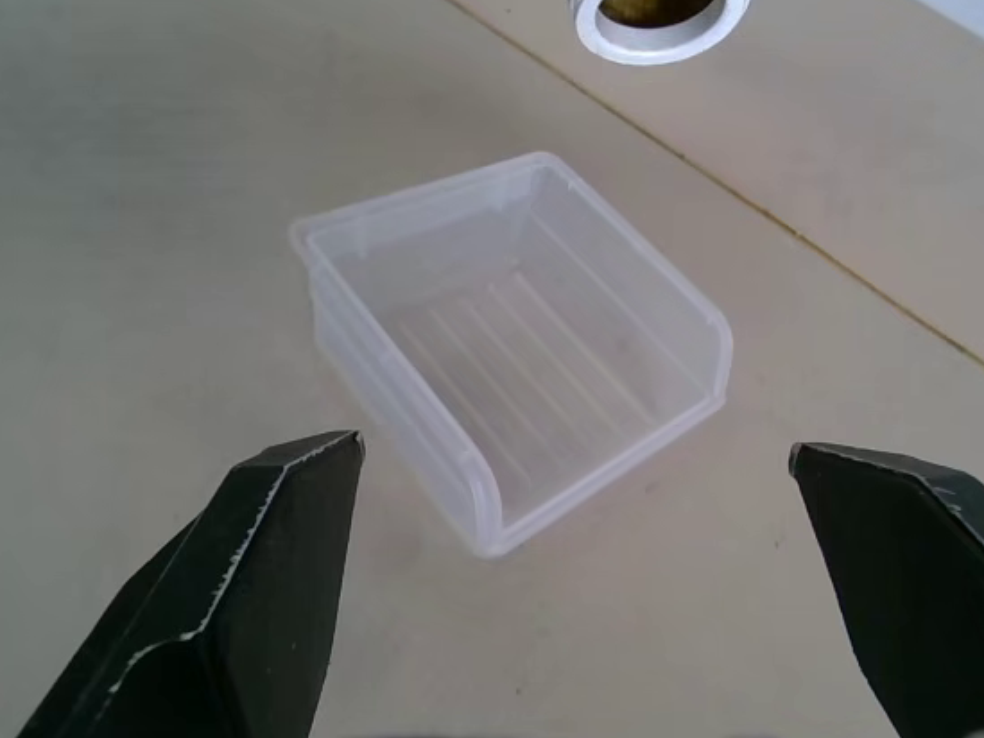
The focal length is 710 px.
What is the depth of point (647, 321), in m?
0.258
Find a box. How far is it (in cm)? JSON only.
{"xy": [522, 351], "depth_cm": 25.3}
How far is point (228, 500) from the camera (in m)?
0.070
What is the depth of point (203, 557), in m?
0.063
